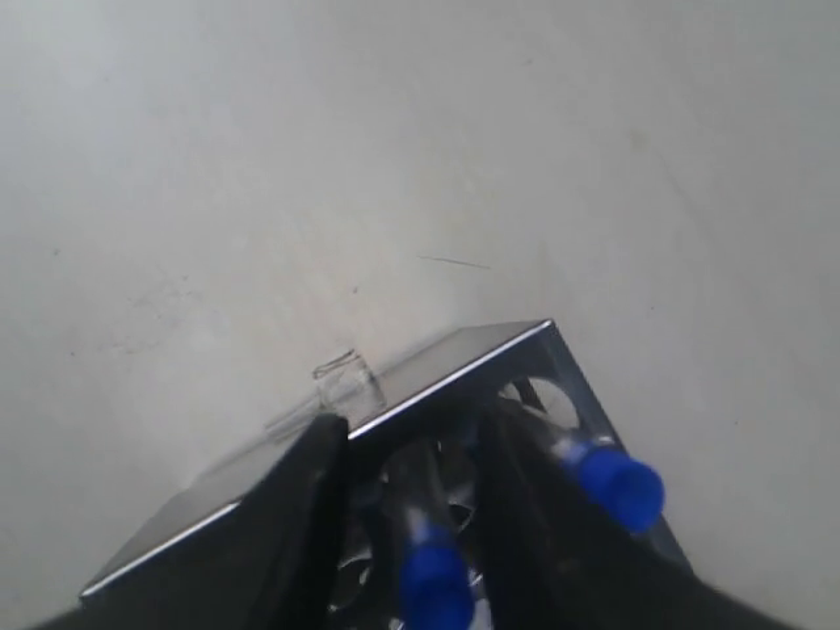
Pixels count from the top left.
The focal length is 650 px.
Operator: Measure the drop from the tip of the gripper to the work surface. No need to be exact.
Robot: Around 4 in
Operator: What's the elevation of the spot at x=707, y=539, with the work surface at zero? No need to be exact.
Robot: Around 0 in
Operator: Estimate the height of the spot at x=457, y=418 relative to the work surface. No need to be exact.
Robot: Around 3 in
